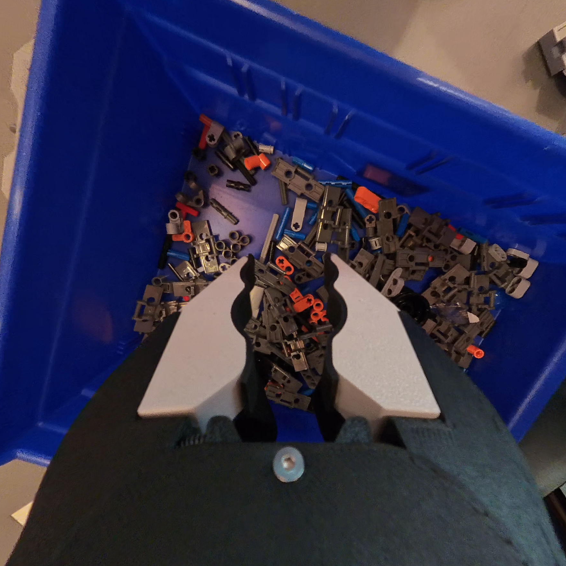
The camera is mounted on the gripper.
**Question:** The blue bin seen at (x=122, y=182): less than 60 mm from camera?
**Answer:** no

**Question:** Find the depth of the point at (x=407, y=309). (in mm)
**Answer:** 188 mm

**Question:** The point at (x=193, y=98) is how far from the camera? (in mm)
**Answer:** 153 mm

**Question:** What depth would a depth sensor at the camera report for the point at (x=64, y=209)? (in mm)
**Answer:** 110 mm

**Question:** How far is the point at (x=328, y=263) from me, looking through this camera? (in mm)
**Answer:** 124 mm

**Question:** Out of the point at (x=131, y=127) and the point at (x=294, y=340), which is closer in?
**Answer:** the point at (x=131, y=127)

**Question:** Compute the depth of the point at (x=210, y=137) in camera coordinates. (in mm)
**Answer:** 173 mm

